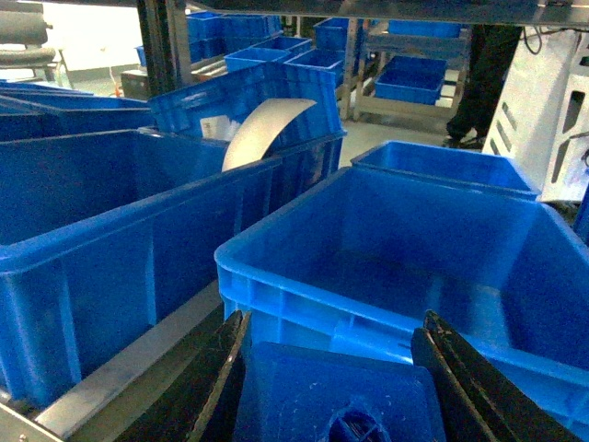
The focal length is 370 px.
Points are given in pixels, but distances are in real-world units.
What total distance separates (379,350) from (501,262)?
0.451 meters

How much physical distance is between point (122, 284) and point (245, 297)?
6.64 inches

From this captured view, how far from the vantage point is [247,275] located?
0.273 meters

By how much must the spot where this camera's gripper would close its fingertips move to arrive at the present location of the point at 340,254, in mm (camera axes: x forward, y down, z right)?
(587, 24, 64)

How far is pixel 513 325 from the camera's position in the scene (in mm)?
518

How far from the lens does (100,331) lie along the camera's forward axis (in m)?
0.368

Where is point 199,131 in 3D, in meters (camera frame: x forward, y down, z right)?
(0.796, -0.212, -0.218)

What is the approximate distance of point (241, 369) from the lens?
0.078 m

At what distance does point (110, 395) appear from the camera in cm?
34.5

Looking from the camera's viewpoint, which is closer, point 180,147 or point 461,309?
point 461,309

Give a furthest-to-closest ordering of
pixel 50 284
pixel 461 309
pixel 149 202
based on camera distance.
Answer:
pixel 461 309 → pixel 149 202 → pixel 50 284

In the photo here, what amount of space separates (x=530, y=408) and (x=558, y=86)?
1392 millimetres

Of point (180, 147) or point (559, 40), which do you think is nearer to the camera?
point (180, 147)

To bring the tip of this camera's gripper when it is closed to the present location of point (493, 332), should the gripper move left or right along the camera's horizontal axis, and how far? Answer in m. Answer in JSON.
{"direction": "right", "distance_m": 0.264}

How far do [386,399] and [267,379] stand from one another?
0.025 meters

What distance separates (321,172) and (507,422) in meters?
0.967

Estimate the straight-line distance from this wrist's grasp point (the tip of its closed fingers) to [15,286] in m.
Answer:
0.287

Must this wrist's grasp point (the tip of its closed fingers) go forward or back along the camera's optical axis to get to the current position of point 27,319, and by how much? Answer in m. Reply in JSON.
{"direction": "forward", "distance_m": 0.195}

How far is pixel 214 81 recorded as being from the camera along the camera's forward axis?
0.733m

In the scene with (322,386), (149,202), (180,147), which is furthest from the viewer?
(180,147)

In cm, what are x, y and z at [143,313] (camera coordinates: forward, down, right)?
(42.2, 9.6, -18.0)

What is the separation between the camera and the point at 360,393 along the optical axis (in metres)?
0.076

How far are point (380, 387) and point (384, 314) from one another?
17.3cm

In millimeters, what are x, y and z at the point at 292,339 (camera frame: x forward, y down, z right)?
(285, 85, -7)

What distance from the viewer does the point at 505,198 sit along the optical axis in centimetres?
58.4

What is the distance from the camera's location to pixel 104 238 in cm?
33.8

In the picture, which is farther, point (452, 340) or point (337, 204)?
point (337, 204)
